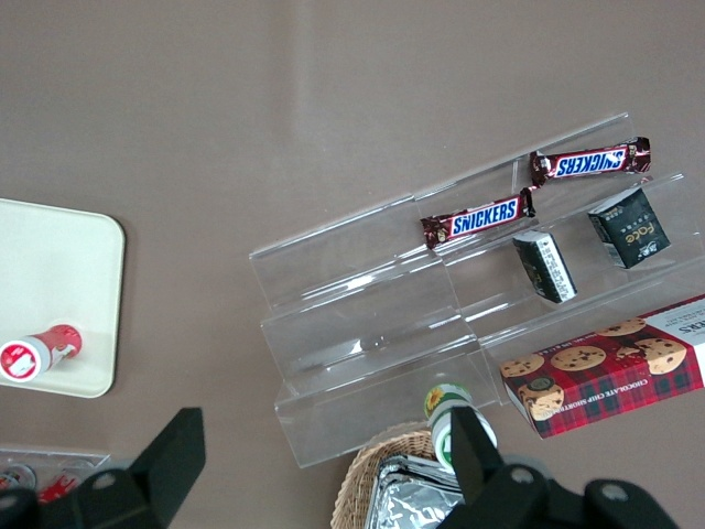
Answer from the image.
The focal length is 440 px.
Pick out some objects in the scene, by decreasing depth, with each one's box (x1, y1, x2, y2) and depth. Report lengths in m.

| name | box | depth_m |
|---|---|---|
| clear plastic container | [444, 174, 705, 344] | 0.581 |
| clear plastic container | [250, 195, 425, 315] | 0.573 |
| clear plastic organizer | [250, 114, 705, 466] | 0.571 |
| wicker basket | [330, 429, 435, 529] | 0.568 |
| clear plastic container | [416, 114, 643, 256] | 0.559 |
| clear plastic container | [262, 256, 473, 395] | 0.538 |
| Snickers candy bar | [530, 137, 651, 187] | 0.530 |
| silver foil package | [365, 455, 463, 529] | 0.527 |
| Snickers candy bar | [421, 187, 535, 249] | 0.514 |
| small black box | [588, 187, 670, 269] | 0.470 |
| small black box | [513, 230, 577, 303] | 0.466 |

